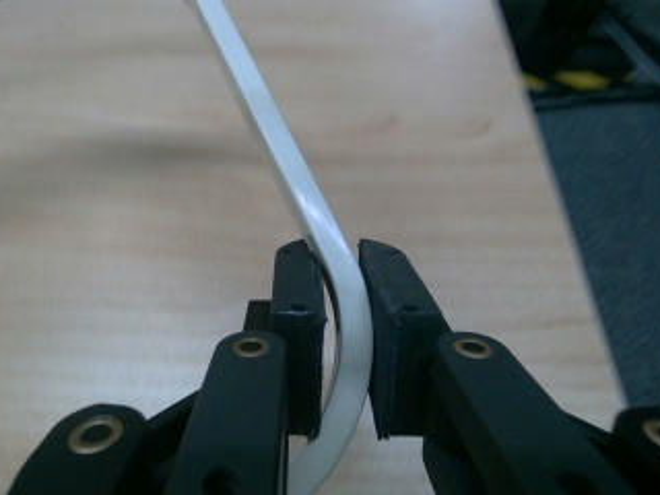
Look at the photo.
The picture puts pixel (555, 209) at a depth of 188 mm.
Comparing how far pixel (551, 364) and pixel (341, 436) are from the camera, the farther is pixel (551, 364).
Going straight from pixel (275, 188) to pixel (341, 436) covers 119 mm.
